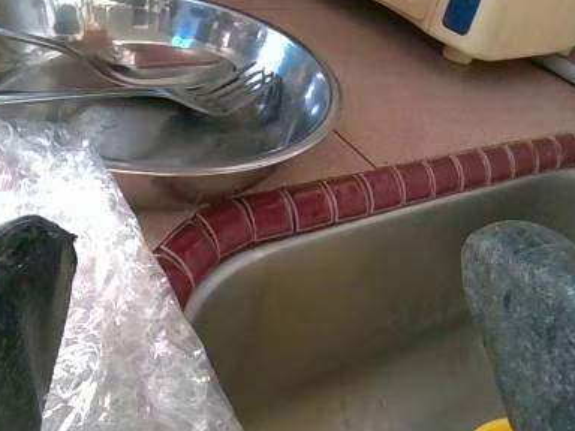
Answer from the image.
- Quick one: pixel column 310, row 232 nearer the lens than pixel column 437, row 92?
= Yep.
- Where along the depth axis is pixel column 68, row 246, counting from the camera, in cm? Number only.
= 9.2
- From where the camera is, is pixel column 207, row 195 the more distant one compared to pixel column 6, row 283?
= Yep.
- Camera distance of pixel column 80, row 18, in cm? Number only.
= 27.1
